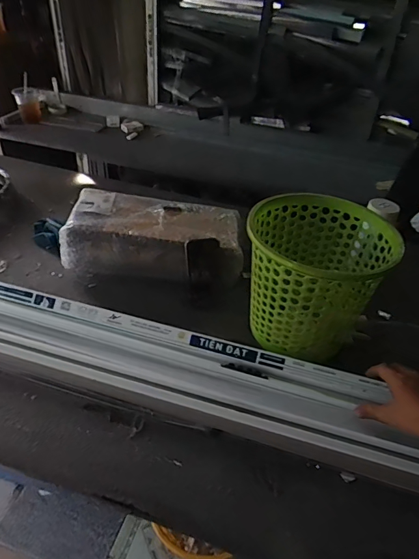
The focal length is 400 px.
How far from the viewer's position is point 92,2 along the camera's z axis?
2.06 metres

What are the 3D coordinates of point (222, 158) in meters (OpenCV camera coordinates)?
(0.064, -0.608, 2.026)

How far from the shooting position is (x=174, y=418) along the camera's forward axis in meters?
0.66

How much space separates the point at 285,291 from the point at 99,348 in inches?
13.83

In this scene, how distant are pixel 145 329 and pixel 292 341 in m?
0.27

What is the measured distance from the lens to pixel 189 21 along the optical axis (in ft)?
6.82

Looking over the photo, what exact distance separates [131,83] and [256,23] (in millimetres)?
733

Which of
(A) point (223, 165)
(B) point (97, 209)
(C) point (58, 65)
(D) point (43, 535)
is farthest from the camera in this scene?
(C) point (58, 65)

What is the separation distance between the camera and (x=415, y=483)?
588 mm

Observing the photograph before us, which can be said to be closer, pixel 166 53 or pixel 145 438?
pixel 145 438

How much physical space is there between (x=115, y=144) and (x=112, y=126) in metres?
0.14

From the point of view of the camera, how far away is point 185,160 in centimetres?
211.1

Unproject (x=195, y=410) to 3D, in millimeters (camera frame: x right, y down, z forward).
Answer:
(-23, 215, 659)

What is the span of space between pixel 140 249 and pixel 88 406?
1.151 ft

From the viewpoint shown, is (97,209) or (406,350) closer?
(406,350)

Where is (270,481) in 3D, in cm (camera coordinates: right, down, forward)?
(9.0, 29.6, 59.1)

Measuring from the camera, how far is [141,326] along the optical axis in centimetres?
74.9

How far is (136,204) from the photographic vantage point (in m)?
0.94

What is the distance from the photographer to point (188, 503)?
1.862 feet

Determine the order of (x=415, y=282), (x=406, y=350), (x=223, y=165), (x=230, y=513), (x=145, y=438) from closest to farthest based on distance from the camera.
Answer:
1. (x=230, y=513)
2. (x=145, y=438)
3. (x=406, y=350)
4. (x=415, y=282)
5. (x=223, y=165)

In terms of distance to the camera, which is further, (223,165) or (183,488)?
(223,165)

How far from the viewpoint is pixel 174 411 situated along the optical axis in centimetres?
66.2

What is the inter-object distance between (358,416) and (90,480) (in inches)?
16.56
